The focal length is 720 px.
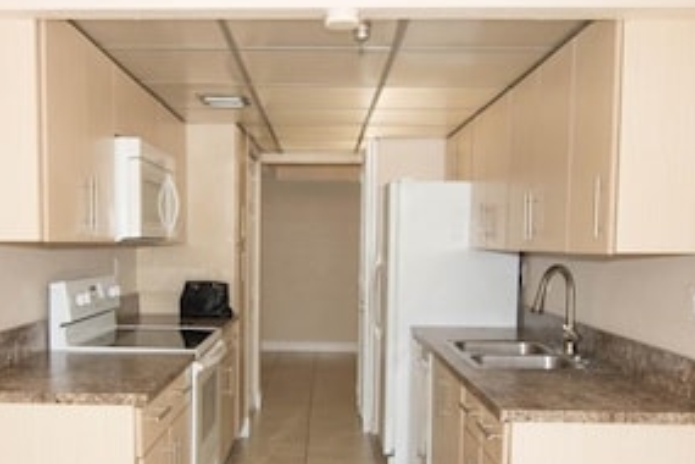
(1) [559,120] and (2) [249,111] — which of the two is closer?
(1) [559,120]

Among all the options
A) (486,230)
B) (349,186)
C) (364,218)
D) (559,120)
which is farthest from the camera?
(349,186)

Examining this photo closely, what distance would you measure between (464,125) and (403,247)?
0.85 meters

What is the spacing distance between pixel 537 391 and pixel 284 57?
5.49 feet

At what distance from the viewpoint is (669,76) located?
2.34 metres

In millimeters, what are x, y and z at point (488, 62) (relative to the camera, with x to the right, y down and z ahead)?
(565, -677, 3093)

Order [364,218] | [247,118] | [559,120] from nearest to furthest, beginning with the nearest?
[559,120] → [247,118] → [364,218]

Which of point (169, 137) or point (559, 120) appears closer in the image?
point (559, 120)

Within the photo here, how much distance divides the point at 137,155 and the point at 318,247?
21.4 ft

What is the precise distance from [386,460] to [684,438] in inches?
105

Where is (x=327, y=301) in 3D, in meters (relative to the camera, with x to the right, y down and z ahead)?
(-0.28, 0.94, 9.53)

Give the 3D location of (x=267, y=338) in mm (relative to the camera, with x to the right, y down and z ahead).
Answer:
(-1096, 1440, 9512)

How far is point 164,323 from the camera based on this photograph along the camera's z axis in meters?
4.25

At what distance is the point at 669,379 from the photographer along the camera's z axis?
8.25 ft

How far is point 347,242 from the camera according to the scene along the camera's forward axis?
9580mm

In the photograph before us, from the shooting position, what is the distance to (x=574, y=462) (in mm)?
2165

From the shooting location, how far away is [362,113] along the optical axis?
432cm

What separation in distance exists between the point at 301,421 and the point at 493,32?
12.5 feet

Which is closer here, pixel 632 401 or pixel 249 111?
pixel 632 401

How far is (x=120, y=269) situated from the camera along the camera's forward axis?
4503mm

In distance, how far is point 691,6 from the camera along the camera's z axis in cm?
222

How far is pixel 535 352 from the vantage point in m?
3.63

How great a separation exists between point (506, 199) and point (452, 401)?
1.05 metres
